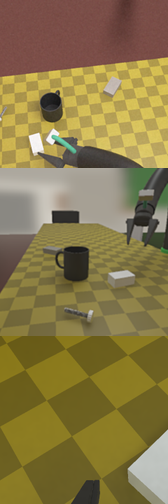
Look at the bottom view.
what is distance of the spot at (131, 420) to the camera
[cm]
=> Somewhere near 29.6cm.
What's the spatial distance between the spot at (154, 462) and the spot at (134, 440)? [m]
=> roughly 0.049m
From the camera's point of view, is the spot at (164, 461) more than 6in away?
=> Yes.
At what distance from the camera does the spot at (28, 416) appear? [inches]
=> Roughly 12.5in.
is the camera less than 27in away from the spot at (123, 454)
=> Yes.
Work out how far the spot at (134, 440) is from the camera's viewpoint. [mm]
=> 285mm or so.
